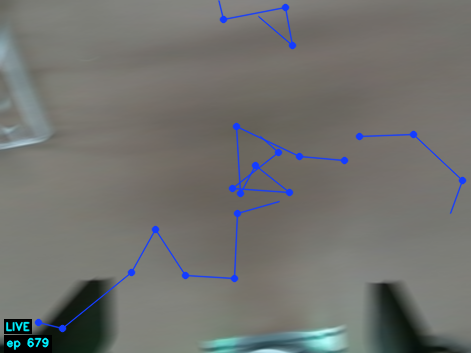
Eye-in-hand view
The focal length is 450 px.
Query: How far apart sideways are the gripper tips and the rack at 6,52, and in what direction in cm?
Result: left by 27.9
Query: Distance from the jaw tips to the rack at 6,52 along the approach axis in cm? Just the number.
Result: 32.9
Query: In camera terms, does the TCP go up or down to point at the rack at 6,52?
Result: up
